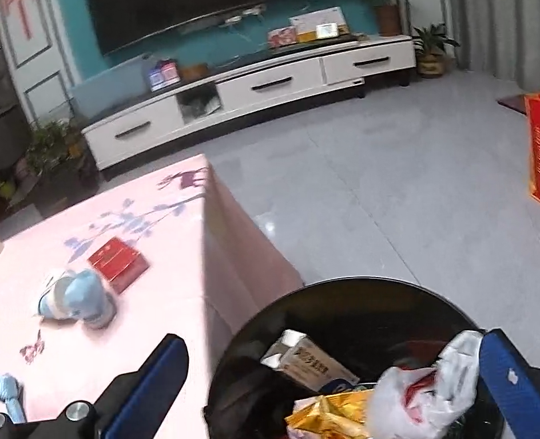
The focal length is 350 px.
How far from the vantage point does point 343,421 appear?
241 mm

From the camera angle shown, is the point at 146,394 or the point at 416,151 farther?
the point at 416,151

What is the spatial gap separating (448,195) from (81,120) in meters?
2.020

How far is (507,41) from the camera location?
65.27 inches

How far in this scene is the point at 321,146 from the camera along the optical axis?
5.089ft

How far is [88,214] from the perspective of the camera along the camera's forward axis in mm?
616

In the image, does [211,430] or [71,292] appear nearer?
[211,430]

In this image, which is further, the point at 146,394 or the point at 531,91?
the point at 531,91

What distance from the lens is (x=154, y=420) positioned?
0.084 metres

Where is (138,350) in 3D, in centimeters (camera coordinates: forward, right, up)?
(31.4, -13.4, -12.5)

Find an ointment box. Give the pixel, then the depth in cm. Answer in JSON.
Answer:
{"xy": [310, 365], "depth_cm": 31.6}

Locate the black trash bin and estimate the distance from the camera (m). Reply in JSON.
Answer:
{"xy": [250, 360], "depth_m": 0.296}

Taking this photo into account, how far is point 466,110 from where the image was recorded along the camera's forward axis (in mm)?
1546

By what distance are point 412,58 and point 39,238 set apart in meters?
2.108

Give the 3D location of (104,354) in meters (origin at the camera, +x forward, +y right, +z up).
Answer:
(0.321, -0.179, -0.134)

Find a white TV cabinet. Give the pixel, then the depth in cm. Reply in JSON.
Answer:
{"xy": [254, 86], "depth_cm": 186.6}

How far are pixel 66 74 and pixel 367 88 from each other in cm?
196.0

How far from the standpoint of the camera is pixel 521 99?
1.514m

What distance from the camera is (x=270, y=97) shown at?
1.913 metres

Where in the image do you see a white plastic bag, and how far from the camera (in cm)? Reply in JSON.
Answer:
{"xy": [415, 400], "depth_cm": 20.5}

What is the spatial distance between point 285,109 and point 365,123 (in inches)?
21.41
